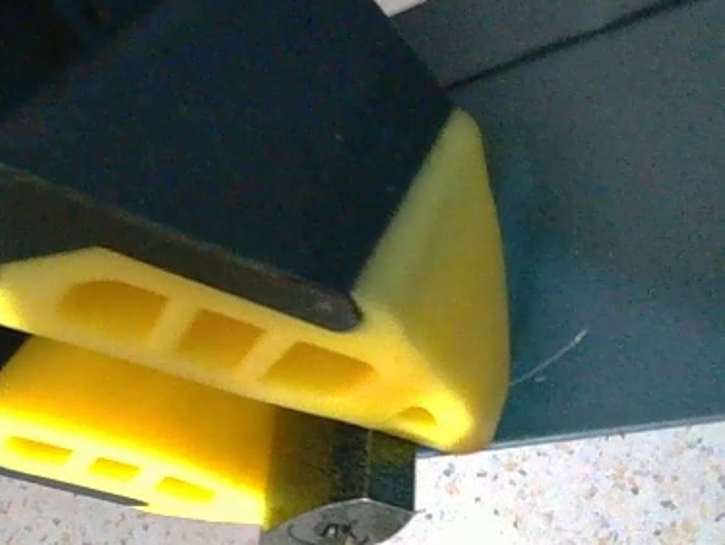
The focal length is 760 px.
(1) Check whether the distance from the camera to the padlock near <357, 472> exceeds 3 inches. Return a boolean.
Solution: true
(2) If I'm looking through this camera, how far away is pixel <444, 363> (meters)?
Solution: Close to 0.082 meters.
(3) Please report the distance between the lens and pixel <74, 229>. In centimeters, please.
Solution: About 6.1 centimeters from the camera.
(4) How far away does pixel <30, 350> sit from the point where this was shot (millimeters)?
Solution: Approximately 102 millimeters.
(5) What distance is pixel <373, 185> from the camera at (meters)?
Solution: 0.078 meters, roughly.
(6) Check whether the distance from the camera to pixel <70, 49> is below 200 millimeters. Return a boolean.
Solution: true
